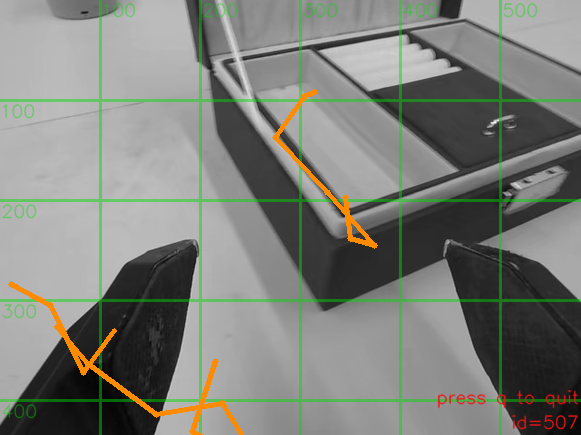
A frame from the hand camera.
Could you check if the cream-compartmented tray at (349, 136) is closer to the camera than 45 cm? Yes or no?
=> Yes.
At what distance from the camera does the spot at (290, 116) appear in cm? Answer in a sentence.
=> From the lens, the spot at (290, 116) is about 23.4 cm away.
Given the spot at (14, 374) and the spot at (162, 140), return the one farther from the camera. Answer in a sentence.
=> Of the two, the spot at (14, 374) and the spot at (162, 140), the farther is the spot at (162, 140).
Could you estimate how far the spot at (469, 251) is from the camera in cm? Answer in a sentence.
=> In this image, the depth of the spot at (469, 251) is roughly 8.6 cm.
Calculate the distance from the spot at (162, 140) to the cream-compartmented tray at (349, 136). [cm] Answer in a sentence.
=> Between the spot at (162, 140) and the cream-compartmented tray at (349, 136), the distance is 14.1 cm.
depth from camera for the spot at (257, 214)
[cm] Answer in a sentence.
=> By my estimate, the spot at (257, 214) is 21.9 cm from the camera.
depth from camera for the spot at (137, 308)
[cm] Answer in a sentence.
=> The spot at (137, 308) has a depth from the camera of 6.3 cm.
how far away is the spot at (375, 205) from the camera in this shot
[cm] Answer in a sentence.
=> The range from the camera to the spot at (375, 205) is 14.4 cm.
